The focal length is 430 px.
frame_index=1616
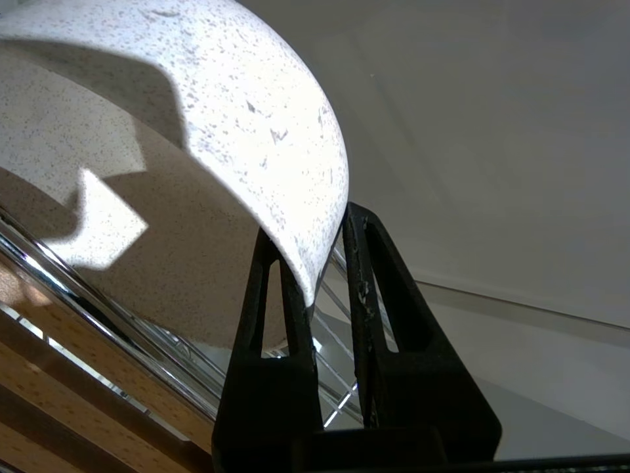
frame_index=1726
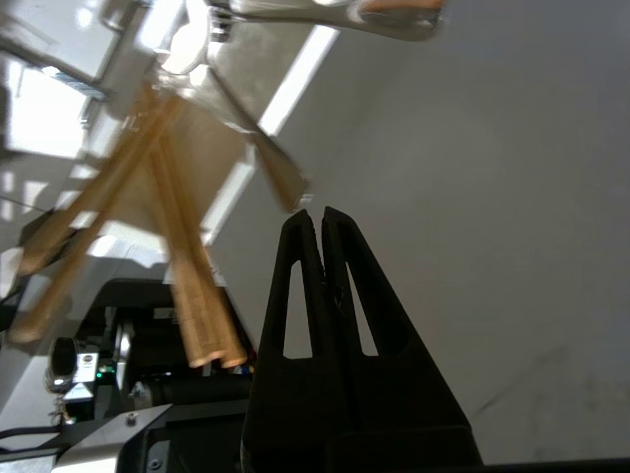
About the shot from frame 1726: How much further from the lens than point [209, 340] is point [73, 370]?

273 millimeters

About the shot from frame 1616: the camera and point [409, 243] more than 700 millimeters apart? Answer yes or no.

No

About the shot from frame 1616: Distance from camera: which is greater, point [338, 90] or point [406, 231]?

Point [406, 231]

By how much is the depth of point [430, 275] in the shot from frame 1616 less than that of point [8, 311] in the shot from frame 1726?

202 millimeters

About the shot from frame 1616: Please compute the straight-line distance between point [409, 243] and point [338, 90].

142 millimeters

